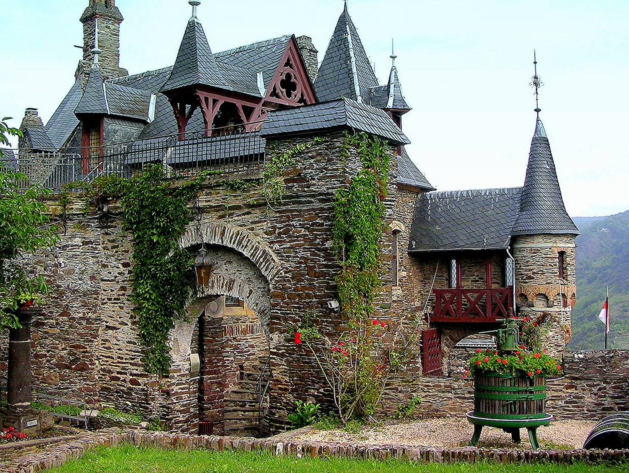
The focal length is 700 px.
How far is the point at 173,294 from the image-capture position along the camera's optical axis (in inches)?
475

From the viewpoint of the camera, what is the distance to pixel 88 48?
24391mm

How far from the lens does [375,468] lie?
24.6 feet

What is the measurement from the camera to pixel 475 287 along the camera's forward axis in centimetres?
1754

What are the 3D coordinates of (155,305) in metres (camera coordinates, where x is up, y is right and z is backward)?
(-1.19, -2.75, -12.17)

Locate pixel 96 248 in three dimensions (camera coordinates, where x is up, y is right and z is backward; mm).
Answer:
(-219, -4057, -13025)

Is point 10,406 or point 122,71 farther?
point 122,71

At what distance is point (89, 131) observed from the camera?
1638 centimetres

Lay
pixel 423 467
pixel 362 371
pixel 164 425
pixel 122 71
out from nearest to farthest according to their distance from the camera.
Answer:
1. pixel 423 467
2. pixel 362 371
3. pixel 164 425
4. pixel 122 71

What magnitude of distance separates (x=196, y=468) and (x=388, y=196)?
5.06m

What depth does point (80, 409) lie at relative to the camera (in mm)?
12710

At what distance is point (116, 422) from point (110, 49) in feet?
51.2

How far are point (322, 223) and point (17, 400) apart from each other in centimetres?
562

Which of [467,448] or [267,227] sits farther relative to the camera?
[267,227]

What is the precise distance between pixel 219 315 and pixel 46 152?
21.0ft

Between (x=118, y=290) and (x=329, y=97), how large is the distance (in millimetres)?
8301

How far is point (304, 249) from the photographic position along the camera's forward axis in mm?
10419

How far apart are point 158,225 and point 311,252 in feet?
10.4

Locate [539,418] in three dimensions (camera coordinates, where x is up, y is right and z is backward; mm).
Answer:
(-2173, 2694, -8429)

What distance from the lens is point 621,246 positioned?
29097 millimetres

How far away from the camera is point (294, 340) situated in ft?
34.2

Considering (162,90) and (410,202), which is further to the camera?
(410,202)

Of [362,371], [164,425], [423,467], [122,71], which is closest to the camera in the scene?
[423,467]
